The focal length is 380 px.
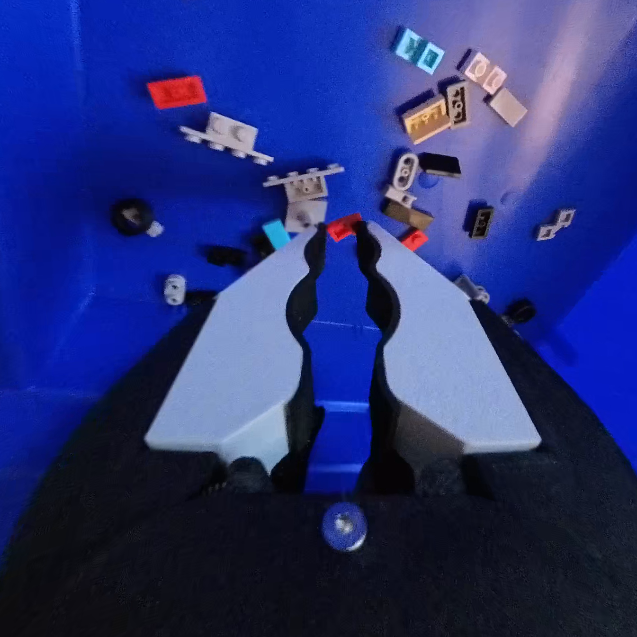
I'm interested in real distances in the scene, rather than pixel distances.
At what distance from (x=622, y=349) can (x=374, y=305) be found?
17.5 cm

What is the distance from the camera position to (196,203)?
0.152 m

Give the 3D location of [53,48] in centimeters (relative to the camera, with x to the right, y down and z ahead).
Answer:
(-7.2, -7.4, 10.0)

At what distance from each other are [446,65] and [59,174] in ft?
0.445

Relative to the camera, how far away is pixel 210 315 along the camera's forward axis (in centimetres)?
9.3

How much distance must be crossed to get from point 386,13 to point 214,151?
0.250 ft

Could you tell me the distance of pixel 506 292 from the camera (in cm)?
20.8

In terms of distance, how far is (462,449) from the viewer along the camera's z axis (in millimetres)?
66

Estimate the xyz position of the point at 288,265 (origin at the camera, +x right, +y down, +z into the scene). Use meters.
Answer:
(-0.008, -0.016, 0.108)

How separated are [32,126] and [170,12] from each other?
0.052 metres

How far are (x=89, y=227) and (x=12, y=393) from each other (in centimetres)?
6.4

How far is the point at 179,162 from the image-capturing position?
0.459ft

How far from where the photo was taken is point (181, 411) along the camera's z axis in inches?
2.90

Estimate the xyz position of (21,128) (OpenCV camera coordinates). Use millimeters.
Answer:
(-77, -50, 98)

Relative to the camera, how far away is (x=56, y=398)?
15.0 cm

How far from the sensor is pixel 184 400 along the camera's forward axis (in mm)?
75

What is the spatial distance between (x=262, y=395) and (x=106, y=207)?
0.119 m

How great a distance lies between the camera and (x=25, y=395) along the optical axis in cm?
14.8
